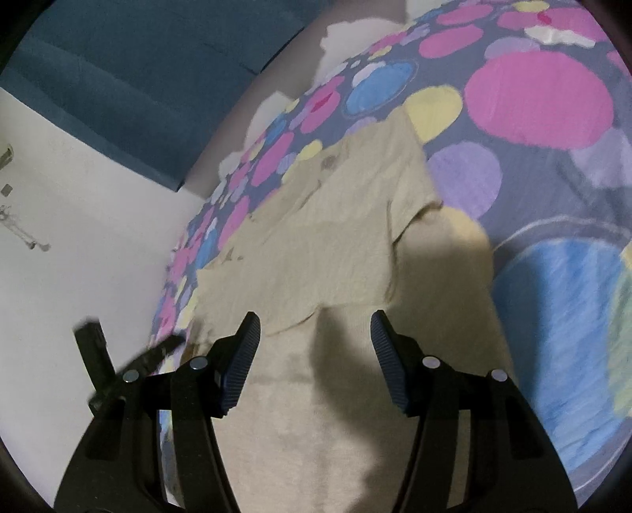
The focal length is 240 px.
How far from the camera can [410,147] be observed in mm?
195

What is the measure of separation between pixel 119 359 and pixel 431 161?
140.2 centimetres

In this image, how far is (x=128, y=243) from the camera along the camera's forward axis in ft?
3.639

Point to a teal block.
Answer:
(138, 79)

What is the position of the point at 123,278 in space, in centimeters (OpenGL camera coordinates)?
(-106.4, -14.3, -102.1)

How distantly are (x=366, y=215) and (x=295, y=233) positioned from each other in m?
0.102

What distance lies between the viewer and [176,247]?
1.122 metres

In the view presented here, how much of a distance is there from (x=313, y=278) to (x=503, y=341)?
16.1 cm

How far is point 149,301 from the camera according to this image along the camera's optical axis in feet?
3.575

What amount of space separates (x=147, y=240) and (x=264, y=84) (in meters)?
1.051

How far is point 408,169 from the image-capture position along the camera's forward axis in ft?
0.609

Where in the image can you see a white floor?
(79, 237)

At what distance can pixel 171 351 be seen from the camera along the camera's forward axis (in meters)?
0.246

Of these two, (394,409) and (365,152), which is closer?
(394,409)

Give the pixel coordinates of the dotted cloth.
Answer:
[537,95]

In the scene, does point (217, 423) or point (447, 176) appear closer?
point (447, 176)

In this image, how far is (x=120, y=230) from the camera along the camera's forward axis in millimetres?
1057

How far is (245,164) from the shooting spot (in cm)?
71.2

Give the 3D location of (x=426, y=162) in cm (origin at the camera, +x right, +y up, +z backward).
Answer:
(9.4, 7.7, -18.2)

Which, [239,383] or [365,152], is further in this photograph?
[365,152]
